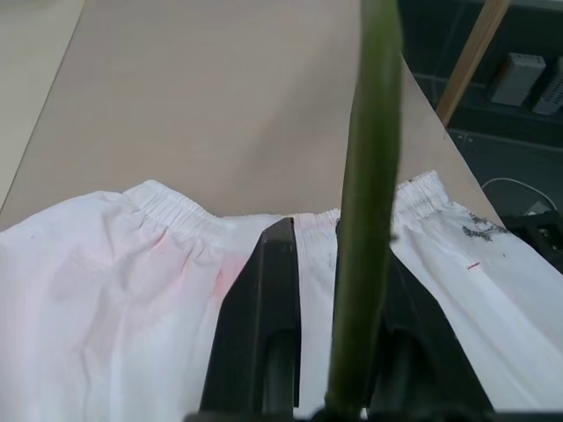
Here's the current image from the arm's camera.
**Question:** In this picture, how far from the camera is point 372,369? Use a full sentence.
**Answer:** In camera coordinates, point 372,369 has a depth of 6.7 centimetres.

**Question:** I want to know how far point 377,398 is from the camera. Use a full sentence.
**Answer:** The depth of point 377,398 is 6.5 centimetres.

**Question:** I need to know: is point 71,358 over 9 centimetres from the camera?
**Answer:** Yes

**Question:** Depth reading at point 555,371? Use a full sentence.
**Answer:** Along the camera's viewing axis, point 555,371 is 18.5 centimetres out.

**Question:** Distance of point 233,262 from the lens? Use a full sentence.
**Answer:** Point 233,262 appears at a camera distance of 21.8 centimetres.

